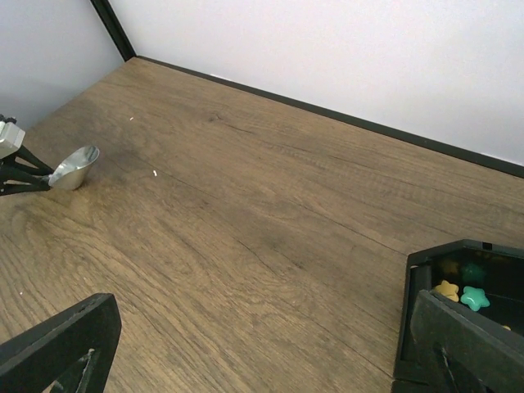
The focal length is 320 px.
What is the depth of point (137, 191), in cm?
50.8
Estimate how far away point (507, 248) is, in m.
0.27
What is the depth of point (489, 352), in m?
0.06
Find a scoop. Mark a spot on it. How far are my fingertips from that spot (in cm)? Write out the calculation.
Where the fingertips would meet: at (265, 311), depth ≈ 9.5 cm
Scoop: at (70, 175), depth ≈ 51.4 cm
Forward = object depth − fingertip depth = 51.4 − 9.5 = 41.9 cm
Right of the fingertips ≈ -31.0 cm
Down from the fingertips ≈ -6.8 cm
Distance = √(forward² + right² + down²) = √(41.9² + (-31.0)² + (-6.8)²) = 52.6 cm
